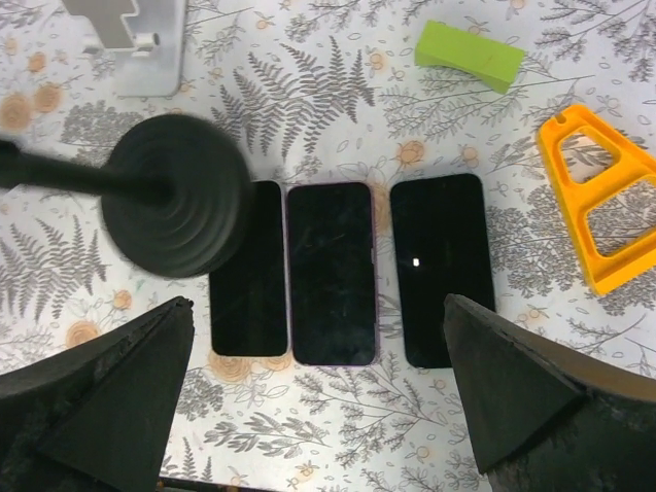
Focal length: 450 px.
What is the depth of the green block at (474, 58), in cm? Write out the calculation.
Actual span ≈ 7.5 cm
Opposite edges: (419, 39), (517, 73)
Span in the image = √((517 - 419)² + (73 - 39)²) = 104 px
Depth = focal length × actual span / span in the image = 450 × 7.5 / 104 = 32.5 cm
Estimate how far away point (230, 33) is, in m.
0.39
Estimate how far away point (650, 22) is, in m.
0.32
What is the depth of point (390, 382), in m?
0.35
